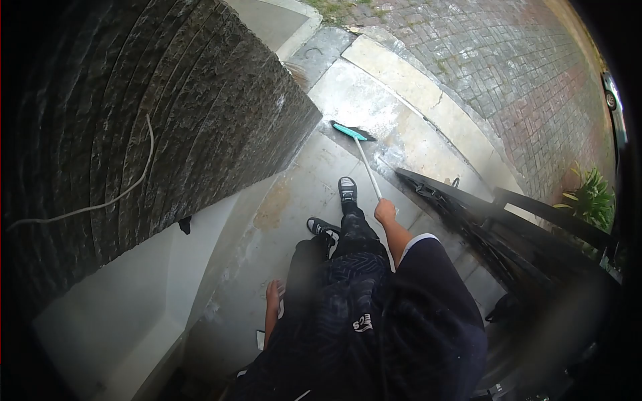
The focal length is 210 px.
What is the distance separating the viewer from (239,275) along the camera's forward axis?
5.846 ft

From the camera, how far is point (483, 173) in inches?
51.80

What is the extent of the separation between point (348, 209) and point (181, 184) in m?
1.106

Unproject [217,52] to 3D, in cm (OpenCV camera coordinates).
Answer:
(-14.4, -20.2, 21.3)

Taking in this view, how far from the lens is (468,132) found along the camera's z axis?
1.287m

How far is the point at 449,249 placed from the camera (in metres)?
1.412

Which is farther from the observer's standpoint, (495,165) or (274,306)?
(495,165)

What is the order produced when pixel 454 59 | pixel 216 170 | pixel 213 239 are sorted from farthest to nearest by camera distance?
pixel 454 59 → pixel 213 239 → pixel 216 170

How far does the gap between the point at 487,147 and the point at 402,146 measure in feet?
2.869

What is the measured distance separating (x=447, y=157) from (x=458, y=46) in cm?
116.2

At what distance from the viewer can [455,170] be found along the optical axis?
1.316 m

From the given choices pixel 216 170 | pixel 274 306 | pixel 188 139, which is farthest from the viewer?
pixel 274 306

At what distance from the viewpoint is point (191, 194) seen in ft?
1.356

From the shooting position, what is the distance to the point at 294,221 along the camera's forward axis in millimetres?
1470

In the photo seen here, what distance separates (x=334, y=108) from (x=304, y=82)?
0.281 m

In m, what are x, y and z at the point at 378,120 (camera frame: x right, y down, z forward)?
(0.406, -0.503, 1.288)

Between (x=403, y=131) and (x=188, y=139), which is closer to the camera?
(x=188, y=139)

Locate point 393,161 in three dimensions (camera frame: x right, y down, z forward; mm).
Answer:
(500, -227, 1304)

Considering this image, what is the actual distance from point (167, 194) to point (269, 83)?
33.1cm

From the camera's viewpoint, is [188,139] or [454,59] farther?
[454,59]

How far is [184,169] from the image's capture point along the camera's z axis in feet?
1.102

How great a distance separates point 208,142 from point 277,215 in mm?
1137

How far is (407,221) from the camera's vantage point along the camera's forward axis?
1368mm
